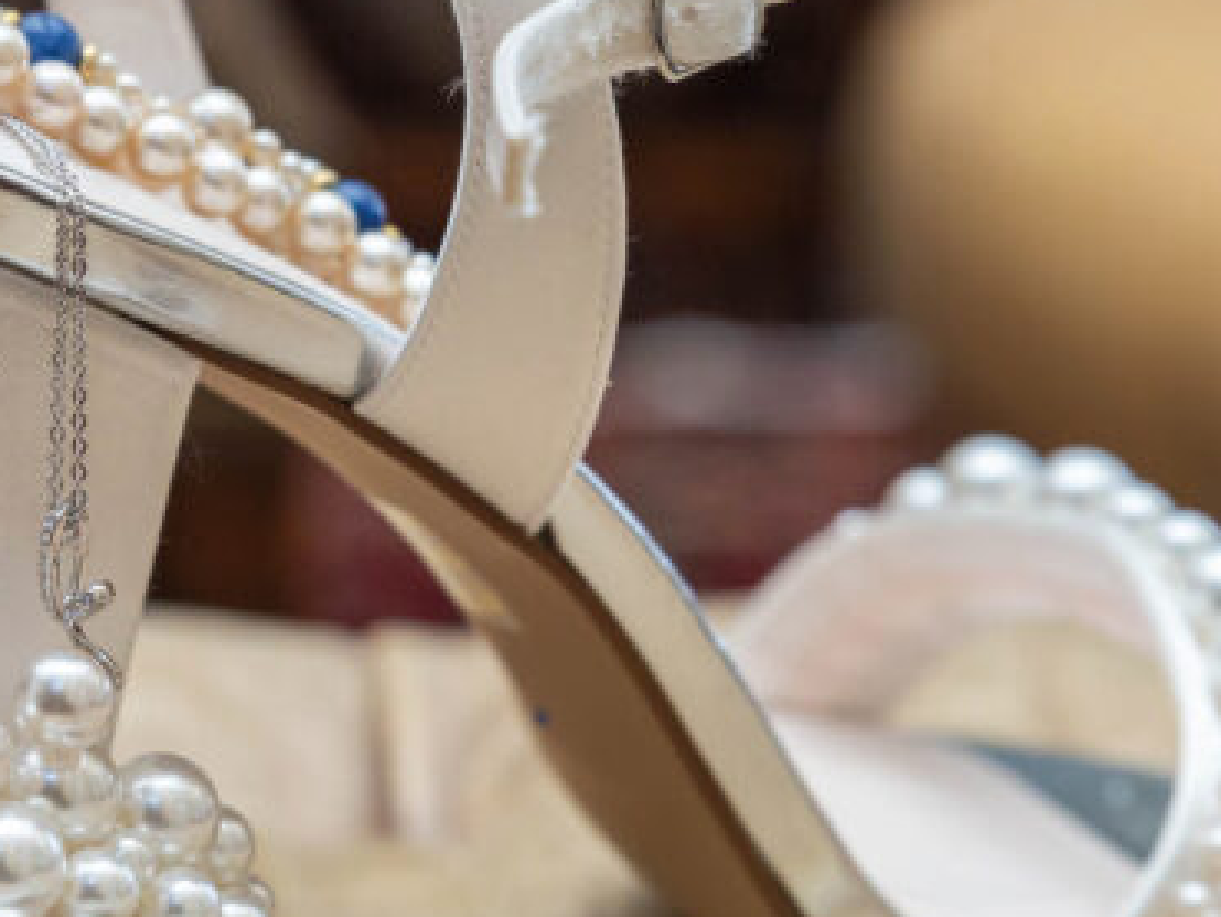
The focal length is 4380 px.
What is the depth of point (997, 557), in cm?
69.6
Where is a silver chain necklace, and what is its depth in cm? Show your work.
Pixel: (64, 415)
Edges: (38, 130), (114, 680)
Apparent span = sqrt((114 - 38)^2 + (680 - 130)^2) = 555 px
True span ≈ 6.9 cm
Distance from the camera = focal length * true span / apparent span = 4380 * 6.9 / 555 = 54.5 cm
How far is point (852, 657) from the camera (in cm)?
73.2
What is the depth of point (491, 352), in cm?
56.1
